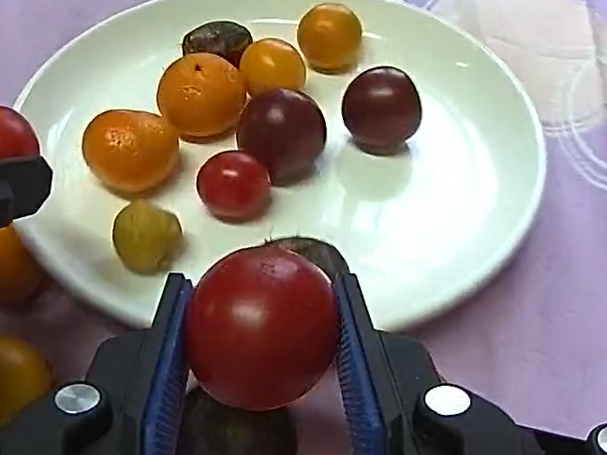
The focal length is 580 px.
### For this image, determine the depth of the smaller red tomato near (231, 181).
The camera is 23.5 cm from the smaller red tomato near (231, 181).

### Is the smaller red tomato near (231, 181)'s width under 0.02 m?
Nope

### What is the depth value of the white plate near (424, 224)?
24.4 cm.

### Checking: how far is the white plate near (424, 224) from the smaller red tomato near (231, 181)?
Around 8.6 cm.

